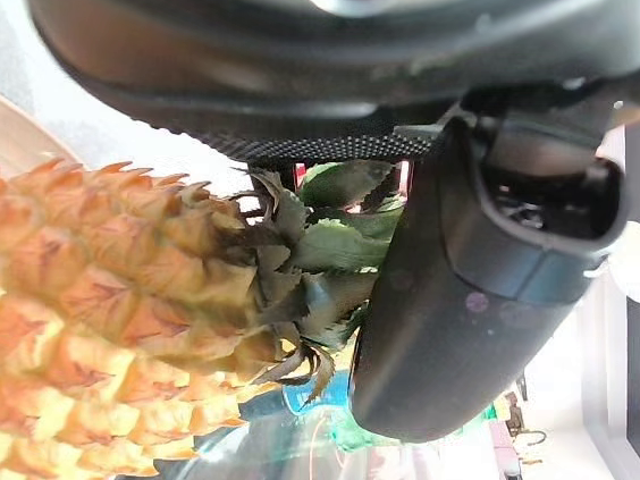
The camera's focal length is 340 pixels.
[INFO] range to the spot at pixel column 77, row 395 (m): 0.084
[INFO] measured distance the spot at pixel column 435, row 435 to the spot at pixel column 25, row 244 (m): 0.102
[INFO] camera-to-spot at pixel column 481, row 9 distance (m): 0.041
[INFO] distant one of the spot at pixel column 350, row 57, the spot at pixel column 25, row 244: spot at pixel column 25, row 244
